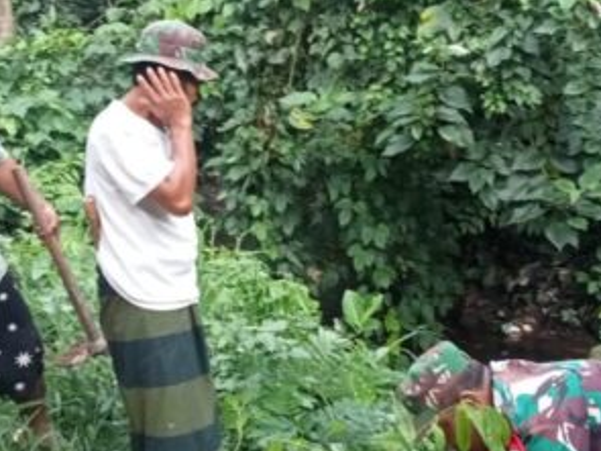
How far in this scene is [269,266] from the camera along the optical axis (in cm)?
613

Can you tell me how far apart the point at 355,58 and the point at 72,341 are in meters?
2.67

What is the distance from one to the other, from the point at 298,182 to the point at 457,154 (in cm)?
98

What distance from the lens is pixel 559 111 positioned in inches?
227

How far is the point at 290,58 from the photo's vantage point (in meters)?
6.31

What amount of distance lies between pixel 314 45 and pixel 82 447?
332cm

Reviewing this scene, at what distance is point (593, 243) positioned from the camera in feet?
24.0

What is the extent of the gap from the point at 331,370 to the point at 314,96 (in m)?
2.30

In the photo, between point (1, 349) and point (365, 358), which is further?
point (365, 358)

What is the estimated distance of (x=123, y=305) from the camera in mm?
2943

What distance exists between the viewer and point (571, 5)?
531 cm

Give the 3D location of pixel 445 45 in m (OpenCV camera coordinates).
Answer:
(0.80, -0.99, 5.52)

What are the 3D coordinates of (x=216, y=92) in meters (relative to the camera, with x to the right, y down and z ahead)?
(-0.54, -0.85, 6.49)

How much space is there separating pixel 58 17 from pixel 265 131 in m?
2.87

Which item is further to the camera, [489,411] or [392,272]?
[392,272]

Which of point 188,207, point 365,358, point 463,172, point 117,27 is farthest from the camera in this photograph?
point 117,27

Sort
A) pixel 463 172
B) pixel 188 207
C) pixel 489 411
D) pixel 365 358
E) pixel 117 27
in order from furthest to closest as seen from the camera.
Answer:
pixel 117 27 > pixel 463 172 > pixel 365 358 > pixel 188 207 > pixel 489 411

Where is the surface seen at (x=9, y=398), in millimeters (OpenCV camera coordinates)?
(-997, 592, 3484)

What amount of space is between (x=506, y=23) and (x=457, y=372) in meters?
3.40

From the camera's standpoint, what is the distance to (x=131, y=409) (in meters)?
3.03

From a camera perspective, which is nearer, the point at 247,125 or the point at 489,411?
the point at 489,411

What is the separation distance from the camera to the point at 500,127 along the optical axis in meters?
5.82

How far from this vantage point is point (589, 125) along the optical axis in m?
5.67
